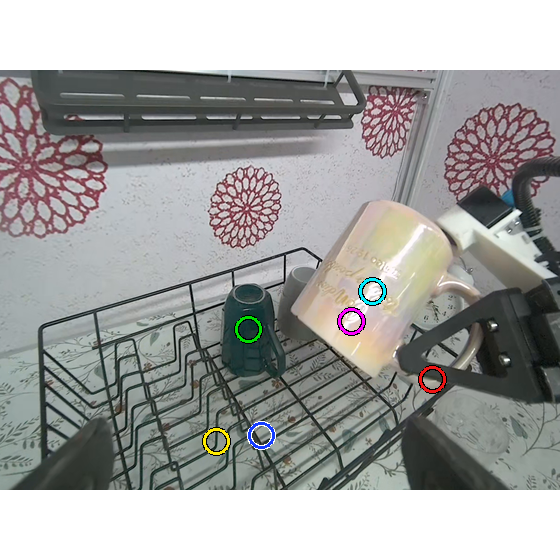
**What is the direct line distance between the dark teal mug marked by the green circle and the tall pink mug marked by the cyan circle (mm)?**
257

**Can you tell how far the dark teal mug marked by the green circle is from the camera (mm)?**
429

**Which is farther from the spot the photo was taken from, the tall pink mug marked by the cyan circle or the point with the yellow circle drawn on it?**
point with the yellow circle drawn on it

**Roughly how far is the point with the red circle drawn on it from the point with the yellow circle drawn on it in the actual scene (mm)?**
288

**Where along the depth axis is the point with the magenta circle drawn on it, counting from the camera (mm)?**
202

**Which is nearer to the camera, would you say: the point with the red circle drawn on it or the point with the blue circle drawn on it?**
point with the red circle drawn on it

